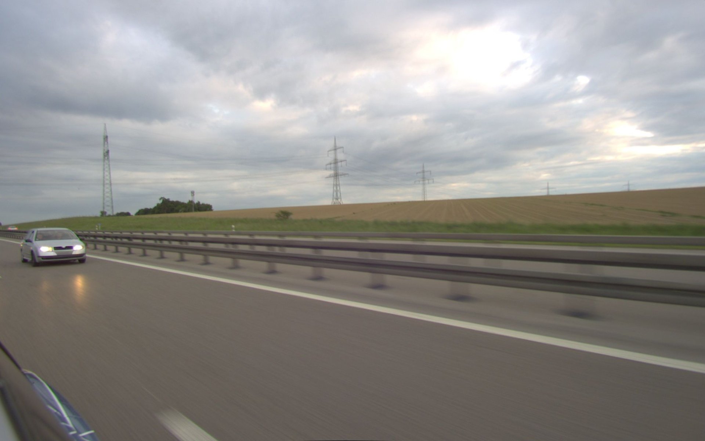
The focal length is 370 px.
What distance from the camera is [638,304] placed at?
20.0ft

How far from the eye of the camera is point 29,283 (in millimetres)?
9512

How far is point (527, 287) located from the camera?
593 cm

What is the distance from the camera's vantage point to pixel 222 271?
1178 centimetres

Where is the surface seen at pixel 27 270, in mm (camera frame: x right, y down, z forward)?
(-10981, 1710, 12582)

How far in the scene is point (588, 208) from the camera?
203ft

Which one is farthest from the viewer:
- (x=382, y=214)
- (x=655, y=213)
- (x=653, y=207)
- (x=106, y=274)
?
(x=382, y=214)

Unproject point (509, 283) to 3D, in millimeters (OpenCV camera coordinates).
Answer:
(2698, 1040, 6102)

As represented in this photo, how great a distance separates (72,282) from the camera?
9767 millimetres

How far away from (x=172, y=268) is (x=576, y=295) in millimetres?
12074

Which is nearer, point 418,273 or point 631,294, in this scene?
point 631,294

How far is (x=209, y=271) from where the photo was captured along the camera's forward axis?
11789 millimetres

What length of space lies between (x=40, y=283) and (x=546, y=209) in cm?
7484

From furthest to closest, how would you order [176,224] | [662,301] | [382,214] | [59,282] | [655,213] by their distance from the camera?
[382,214]
[176,224]
[655,213]
[59,282]
[662,301]

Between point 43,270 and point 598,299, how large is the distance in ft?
52.5

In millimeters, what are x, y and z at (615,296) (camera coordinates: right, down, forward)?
(3790, 1065, 5176)

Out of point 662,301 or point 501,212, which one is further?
point 501,212

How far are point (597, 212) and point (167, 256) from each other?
5812cm

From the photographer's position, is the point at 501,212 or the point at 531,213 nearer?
the point at 531,213

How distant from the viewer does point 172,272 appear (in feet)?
37.7

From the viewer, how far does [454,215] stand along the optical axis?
69.4 metres

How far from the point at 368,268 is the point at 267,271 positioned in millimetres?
4558

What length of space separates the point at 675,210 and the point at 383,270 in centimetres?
5845
